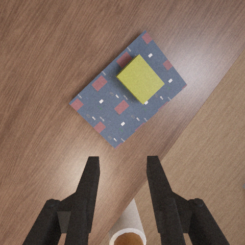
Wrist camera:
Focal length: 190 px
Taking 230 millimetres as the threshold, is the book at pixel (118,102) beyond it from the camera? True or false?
true
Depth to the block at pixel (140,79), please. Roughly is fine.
332 millimetres
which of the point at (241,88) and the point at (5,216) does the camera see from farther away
the point at (241,88)
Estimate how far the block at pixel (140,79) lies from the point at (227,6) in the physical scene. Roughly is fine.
224 millimetres
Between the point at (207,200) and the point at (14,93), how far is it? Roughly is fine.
1641 millimetres
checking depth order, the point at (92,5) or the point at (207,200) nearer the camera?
the point at (92,5)
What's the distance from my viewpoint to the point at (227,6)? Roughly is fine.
365 millimetres
